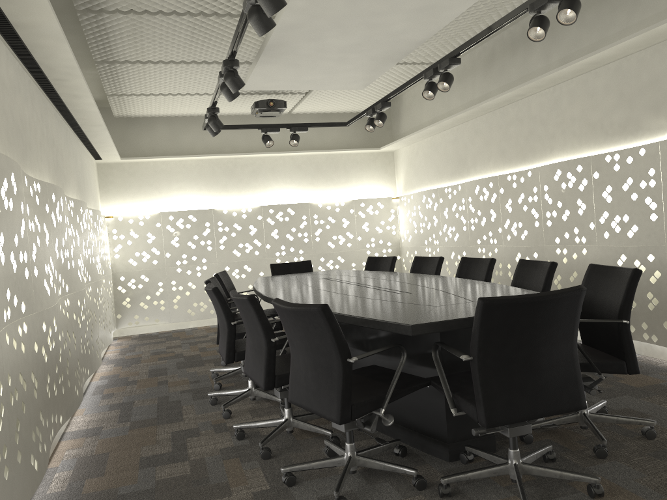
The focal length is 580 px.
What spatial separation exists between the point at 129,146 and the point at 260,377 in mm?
4897

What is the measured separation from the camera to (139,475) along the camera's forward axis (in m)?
2.57

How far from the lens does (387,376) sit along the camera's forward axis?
2.41 metres

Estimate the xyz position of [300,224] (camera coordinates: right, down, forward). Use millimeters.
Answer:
(-411, -321, 7211)

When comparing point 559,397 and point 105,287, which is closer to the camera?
point 559,397

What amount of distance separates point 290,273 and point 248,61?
6.55ft

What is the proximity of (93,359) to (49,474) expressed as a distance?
5.84 ft

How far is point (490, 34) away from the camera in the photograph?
131 inches

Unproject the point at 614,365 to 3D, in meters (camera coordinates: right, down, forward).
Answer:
(1.18, 0.48, 2.42)

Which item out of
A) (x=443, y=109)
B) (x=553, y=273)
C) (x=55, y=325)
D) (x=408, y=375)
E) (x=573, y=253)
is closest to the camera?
(x=408, y=375)

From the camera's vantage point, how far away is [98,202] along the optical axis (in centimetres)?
648

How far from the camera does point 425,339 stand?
2.51 metres

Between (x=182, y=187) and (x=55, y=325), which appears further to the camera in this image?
(x=182, y=187)

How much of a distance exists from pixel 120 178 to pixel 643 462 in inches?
238

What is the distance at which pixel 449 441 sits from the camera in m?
2.44

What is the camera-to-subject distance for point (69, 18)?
409 centimetres

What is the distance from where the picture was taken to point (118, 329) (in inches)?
260

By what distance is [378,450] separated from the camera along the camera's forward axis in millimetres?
2447

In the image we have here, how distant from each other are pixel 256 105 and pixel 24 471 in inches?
167

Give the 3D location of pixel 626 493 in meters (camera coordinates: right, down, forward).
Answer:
(1.04, 0.87, 2.05)

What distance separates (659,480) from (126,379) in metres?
3.66

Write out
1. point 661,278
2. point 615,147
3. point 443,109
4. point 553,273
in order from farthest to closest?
point 443,109 → point 615,147 → point 661,278 → point 553,273
